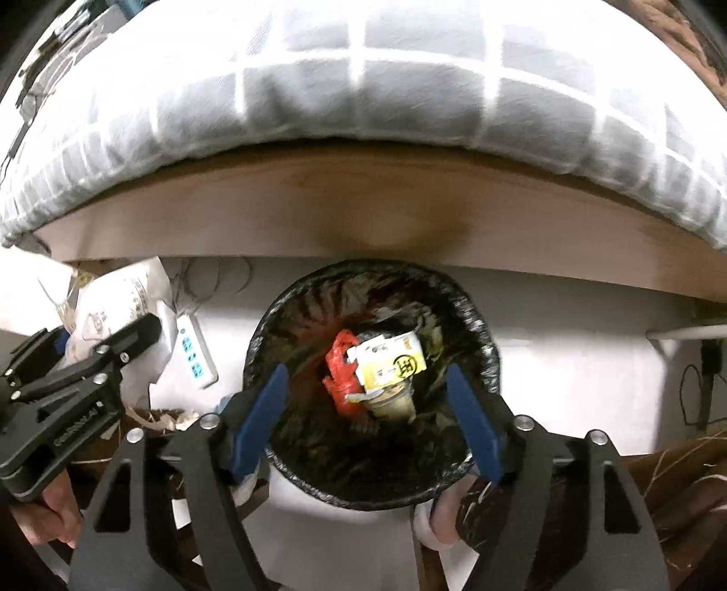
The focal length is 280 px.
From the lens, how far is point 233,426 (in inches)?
2.80

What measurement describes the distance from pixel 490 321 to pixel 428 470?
33.0cm

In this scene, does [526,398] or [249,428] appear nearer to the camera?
[249,428]

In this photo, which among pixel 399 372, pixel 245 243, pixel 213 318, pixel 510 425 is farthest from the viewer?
pixel 213 318

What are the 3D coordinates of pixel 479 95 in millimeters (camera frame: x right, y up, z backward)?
(39, 72, -76)

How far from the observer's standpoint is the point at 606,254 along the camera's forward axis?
20.5 centimetres

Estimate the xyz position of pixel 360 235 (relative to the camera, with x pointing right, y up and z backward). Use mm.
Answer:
(-9, 54, -243)

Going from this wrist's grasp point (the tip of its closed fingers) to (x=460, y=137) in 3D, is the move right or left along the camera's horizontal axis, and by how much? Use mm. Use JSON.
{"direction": "right", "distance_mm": 35}

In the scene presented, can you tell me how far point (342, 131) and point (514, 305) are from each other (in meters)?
0.520

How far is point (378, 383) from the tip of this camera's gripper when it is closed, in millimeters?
344

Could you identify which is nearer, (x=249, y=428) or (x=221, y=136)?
(x=249, y=428)

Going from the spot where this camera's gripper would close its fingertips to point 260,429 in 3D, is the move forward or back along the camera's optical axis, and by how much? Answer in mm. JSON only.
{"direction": "back", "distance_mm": 48}

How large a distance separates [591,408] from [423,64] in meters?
0.708

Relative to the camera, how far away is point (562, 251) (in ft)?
0.728

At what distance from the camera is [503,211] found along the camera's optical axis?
17.6 centimetres

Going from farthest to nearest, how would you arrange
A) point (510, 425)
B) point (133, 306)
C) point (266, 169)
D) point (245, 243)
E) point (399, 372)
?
point (399, 372)
point (245, 243)
point (266, 169)
point (133, 306)
point (510, 425)

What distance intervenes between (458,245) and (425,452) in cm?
25.4

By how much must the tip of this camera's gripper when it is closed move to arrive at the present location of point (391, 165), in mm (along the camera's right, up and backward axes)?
(11, 110, -16)

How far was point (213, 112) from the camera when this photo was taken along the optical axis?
0.273ft

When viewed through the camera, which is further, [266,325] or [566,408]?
[566,408]

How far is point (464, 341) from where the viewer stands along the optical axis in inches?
11.60

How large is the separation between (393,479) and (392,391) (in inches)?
6.96

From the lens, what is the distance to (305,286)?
29.4 cm

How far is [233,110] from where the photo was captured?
0.084 metres

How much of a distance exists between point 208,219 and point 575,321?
675mm

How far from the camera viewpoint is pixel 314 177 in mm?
160

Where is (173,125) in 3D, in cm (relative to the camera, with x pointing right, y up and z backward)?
(-8.8, 7.6, -8.4)
